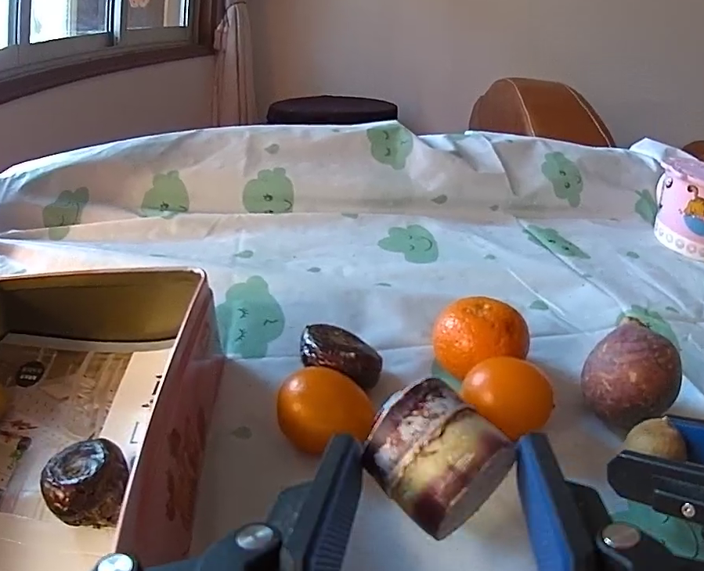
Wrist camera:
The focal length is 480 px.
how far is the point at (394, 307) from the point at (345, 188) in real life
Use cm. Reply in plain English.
I'd say 16.8 cm.
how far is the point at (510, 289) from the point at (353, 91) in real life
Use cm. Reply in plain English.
I'd say 234.6 cm.
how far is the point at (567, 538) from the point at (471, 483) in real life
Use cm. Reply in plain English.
I'd say 3.2 cm.
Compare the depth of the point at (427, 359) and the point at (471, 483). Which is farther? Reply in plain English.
It would be the point at (427, 359).
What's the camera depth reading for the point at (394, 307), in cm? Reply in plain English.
About 27.3 cm.
